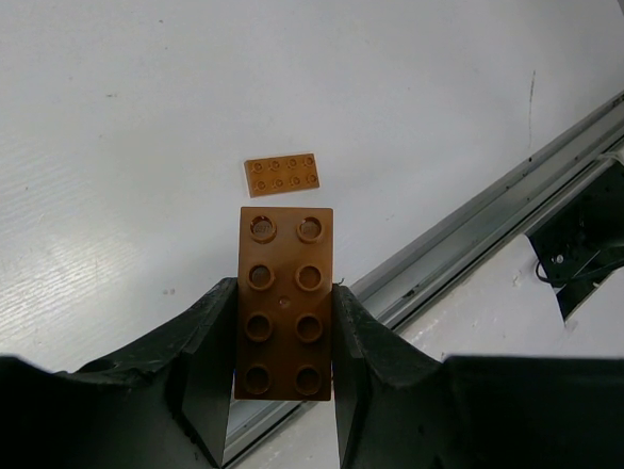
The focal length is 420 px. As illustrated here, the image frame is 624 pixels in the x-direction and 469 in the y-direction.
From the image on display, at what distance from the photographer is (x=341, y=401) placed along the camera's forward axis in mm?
99

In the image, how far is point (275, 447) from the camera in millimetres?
346

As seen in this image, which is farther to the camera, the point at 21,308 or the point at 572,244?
the point at 572,244

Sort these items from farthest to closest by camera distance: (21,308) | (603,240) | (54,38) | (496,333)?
1. (603,240)
2. (496,333)
3. (54,38)
4. (21,308)

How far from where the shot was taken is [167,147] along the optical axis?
0.34 metres

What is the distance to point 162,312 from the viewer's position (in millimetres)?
324

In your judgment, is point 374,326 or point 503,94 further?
point 503,94

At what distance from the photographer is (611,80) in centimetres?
57.8

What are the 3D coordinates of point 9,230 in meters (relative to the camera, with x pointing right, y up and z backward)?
(-0.215, 0.003, -0.288)

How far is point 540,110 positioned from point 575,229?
15.1cm

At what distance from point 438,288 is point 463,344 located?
63 mm

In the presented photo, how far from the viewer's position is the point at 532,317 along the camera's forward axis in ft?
1.56

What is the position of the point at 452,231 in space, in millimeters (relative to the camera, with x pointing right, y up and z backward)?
(151, 3, -454)

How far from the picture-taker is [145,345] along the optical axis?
85mm

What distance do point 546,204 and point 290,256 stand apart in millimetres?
484

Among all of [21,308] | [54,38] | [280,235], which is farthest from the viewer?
[54,38]

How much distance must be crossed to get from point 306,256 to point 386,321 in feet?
0.97

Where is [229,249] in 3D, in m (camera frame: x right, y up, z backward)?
(-0.069, -0.013, -0.350)

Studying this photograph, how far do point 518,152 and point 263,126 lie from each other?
1.018 ft

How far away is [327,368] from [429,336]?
31.1 cm

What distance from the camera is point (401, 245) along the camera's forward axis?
420 mm

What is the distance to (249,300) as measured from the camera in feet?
0.45
